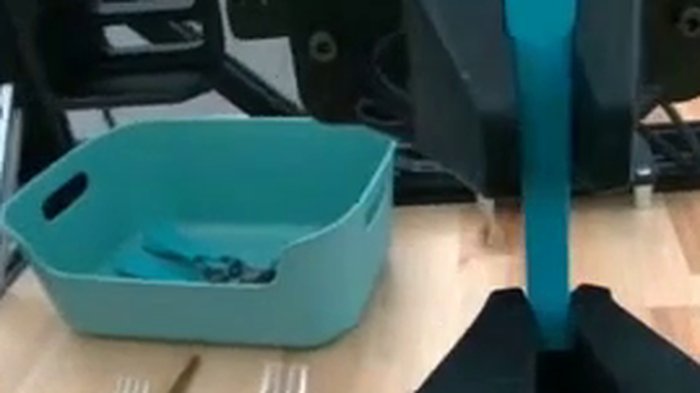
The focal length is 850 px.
Need depth of point 300,139 from the camera. Tell me briefly.
Looks like 21.6 inches.
What is the true 3D distance from point 300,139 to the blue-handled utensil at 537,94? Tell me briefly.
About 18.3 inches, straight-line.
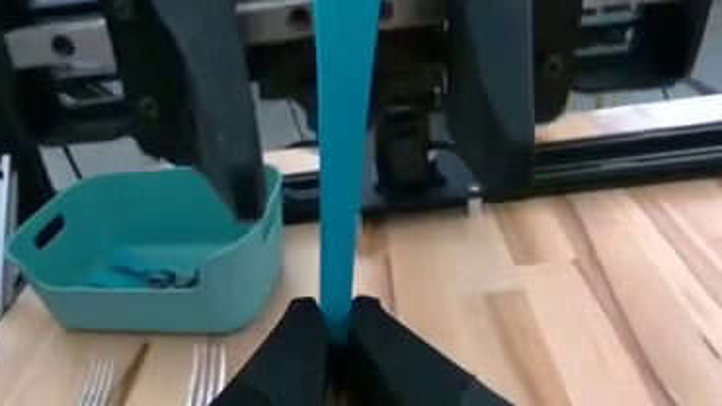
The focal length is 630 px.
Need depth of point 543,237 from the camera. Tell me briefly.
Looks like 20.8 inches.
What is the true 3D distance from point 59,125 to the blue handle at 336,282? Tell me briefly.
About 4.6 inches, straight-line.
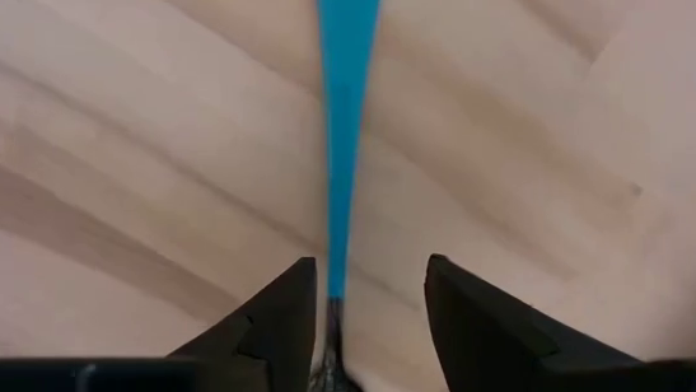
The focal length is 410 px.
Need depth of the blue fork at 346,110 from the camera. Tell me briefly.
Looks like 4.6 inches.
What is the true 3D distance from point 1,139 to point 78,57? Tell me briefly.
About 1.3 inches, straight-line.
